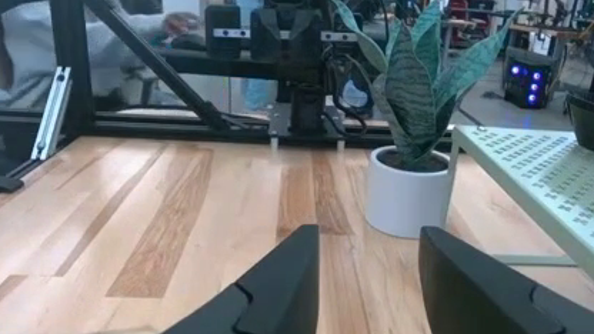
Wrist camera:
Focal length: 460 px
<question>What's the depth to pixel (473, 53)?</question>
<answer>Looks like 45.3 cm.</answer>
<question>What's the z-distance of pixel (321, 223) from the camera?</question>
<answer>I'd estimate 51.4 cm.</answer>
<question>What's the 3D distance pixel (354, 216) to pixel (189, 236)?</question>
<answer>About 18.6 cm.</answer>
<question>How much further from the camera does pixel (577, 13) appear to be than pixel (189, 236)?</question>
<answer>Approximately 342.5 cm.</answer>
<question>What's the camera-distance offset of pixel (536, 50) beyond pixel (354, 216)?</question>
<answer>by 360.2 cm</answer>
<question>How far is pixel (180, 104) from me, looking through this camera?</question>
<answer>Approximately 86.9 cm.</answer>
